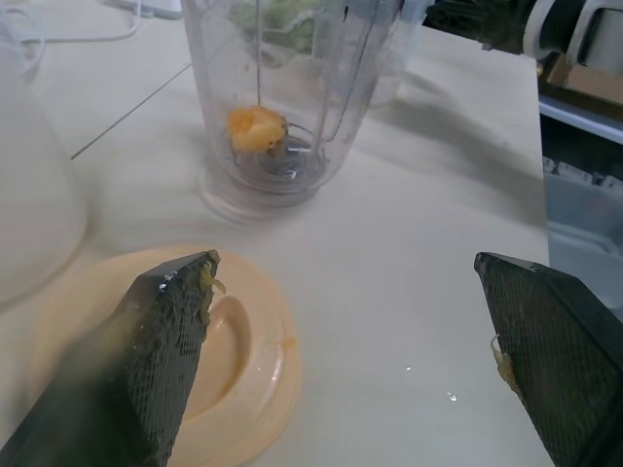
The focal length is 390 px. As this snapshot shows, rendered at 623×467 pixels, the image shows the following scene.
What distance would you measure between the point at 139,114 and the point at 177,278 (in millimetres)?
323

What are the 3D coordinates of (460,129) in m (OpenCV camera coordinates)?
(0.157, -0.112, 0.407)

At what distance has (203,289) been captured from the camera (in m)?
0.09

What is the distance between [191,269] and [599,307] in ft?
0.26

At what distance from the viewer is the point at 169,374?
0.07 m

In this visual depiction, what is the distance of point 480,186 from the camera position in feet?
1.15

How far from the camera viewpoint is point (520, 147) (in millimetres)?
404

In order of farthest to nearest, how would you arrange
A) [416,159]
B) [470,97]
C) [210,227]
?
[470,97], [416,159], [210,227]

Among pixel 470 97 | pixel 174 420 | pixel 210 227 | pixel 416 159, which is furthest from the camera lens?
pixel 470 97

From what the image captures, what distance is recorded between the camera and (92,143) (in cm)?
31.7

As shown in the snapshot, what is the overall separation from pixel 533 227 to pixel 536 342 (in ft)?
0.97

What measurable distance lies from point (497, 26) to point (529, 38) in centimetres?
3.0

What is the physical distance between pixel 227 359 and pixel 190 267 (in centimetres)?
13.0

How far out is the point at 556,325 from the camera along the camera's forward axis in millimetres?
68

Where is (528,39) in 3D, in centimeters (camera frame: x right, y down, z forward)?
(18.2, -16.6, 32.2)

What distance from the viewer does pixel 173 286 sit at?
74 millimetres

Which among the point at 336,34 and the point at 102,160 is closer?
the point at 336,34

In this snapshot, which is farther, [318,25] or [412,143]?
[412,143]

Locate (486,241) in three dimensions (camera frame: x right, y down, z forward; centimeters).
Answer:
(13.9, 0.5, 30.8)

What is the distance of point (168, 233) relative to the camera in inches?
10.72

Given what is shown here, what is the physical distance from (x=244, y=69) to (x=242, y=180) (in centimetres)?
10.9

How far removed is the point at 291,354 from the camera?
20.5cm

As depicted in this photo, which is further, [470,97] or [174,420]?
[470,97]
